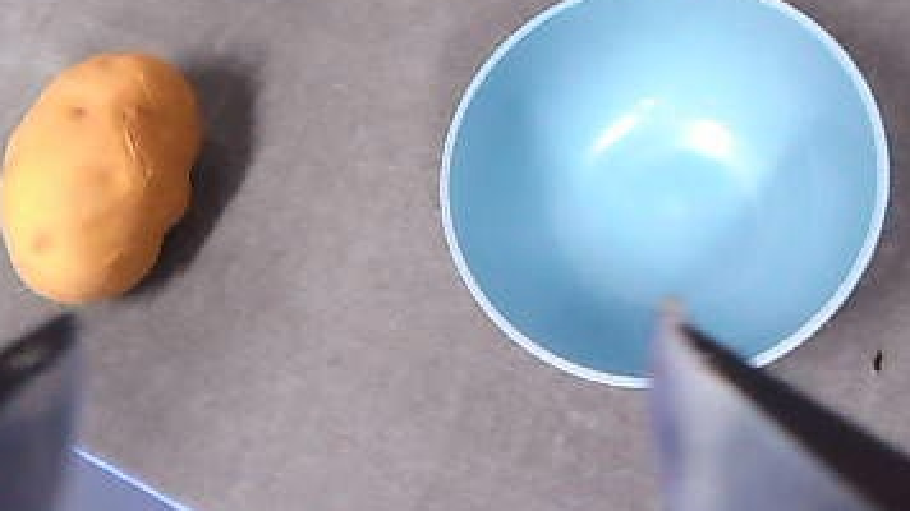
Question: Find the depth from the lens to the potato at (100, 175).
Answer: 39.0 cm

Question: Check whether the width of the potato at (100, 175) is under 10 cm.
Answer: yes

